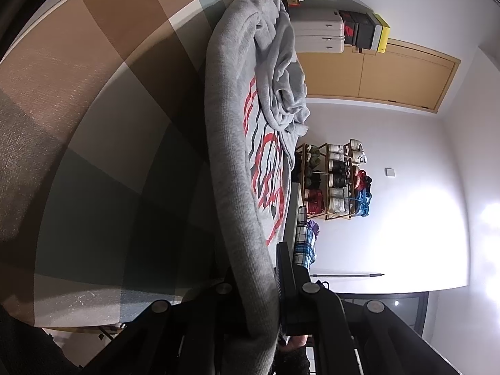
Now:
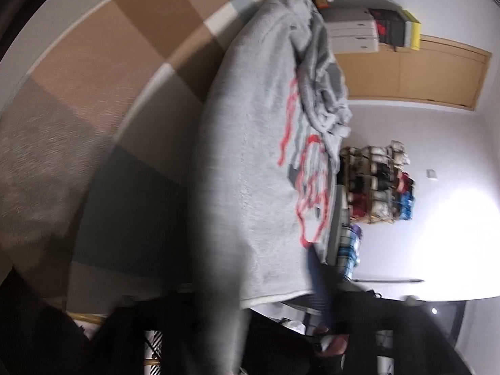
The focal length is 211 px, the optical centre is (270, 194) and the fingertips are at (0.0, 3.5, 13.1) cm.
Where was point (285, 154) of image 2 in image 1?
[241, 154]
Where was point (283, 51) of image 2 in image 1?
[246, 50]
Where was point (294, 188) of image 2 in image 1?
[252, 187]
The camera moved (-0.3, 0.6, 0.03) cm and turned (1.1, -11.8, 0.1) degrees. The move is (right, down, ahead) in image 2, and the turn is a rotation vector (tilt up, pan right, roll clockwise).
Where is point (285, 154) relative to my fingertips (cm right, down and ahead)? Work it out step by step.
In image 1: (241, 154)
Lens distortion: small
Without the rotation = (241, 154) rotated by (-1.1, 11.8, -0.1) degrees = (285, 158)
Parallax in y = 158 − 154 = 4 px, too small to triangulate
Depth ≈ 29.0 cm
Right of the camera = (x − centre x) × depth ÷ focal length = (285 − 270) × 29.0 ÷ 211 = 2.1 cm
Down from the camera = (y − centre y) × depth ÷ focal length = (154 − 194) × 29.0 ÷ 211 = -5.5 cm
Offset = (right, down, depth) − fingertips = (2.1, -5.5, 29.0) − (0.0, 3.5, 13.1) = (2.1, -9.0, 15.9) cm
Would closing now pinch that exact spot? no
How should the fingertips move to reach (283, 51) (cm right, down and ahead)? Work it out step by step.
In image 1: (246, 50)
Lens distortion: too large to triangulate
Depth ≈ 25.1 cm
Right of the camera ≈ 1.8 cm
Down from the camera ≈ -20.5 cm
Offset = (right, down, depth) − fingertips = (1.8, -20.5, 25.1) − (0.0, 3.5, 13.1) = (1.8, -24.0, 12.0) cm
Would closing now pinch that exact spot? no
